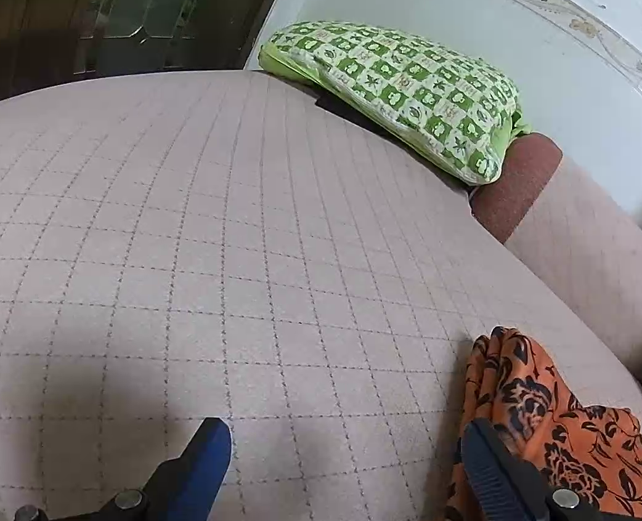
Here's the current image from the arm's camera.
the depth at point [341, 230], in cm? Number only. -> 37.4
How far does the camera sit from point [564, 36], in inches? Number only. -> 25.3
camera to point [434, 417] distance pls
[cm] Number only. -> 24.1
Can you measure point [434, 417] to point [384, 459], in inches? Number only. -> 2.4
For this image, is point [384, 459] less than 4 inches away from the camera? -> no
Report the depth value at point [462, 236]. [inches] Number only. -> 21.0
